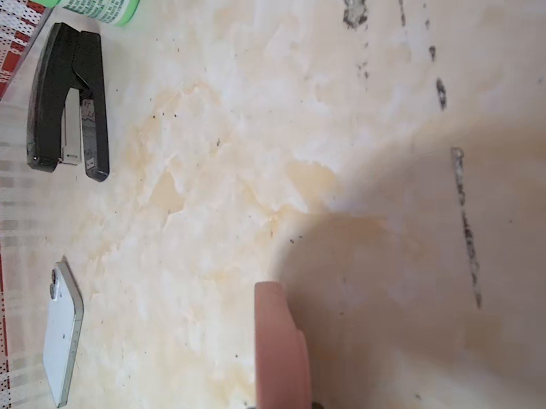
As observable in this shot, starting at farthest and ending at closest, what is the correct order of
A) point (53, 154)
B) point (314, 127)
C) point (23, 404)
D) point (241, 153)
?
point (23, 404), point (53, 154), point (241, 153), point (314, 127)

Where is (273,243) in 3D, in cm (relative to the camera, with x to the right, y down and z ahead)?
(0.0, 1.6, 15.0)

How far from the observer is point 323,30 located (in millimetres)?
133

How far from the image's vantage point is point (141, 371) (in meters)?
0.240

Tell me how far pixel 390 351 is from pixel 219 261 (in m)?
0.094

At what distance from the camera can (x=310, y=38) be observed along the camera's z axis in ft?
0.450

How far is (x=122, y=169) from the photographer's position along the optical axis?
0.258 meters

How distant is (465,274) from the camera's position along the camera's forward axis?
0.097 meters

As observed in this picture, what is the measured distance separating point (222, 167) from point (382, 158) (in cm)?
8.5

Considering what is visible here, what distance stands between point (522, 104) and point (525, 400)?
0.233 ft

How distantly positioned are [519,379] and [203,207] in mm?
147

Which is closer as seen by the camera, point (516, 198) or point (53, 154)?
point (516, 198)

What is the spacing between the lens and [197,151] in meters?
0.190

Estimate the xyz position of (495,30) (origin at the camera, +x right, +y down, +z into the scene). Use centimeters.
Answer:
(5.8, -4.2, 9.4)

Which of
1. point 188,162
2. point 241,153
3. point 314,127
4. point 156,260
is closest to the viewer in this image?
point 314,127

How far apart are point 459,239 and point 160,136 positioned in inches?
6.99

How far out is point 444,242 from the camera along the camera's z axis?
0.101 metres

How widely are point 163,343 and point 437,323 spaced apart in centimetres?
17.4

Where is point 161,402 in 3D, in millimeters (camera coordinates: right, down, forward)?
(-73, 122, 220)

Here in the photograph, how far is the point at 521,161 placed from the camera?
0.291 feet

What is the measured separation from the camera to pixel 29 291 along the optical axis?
477mm

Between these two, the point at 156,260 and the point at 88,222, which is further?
the point at 88,222
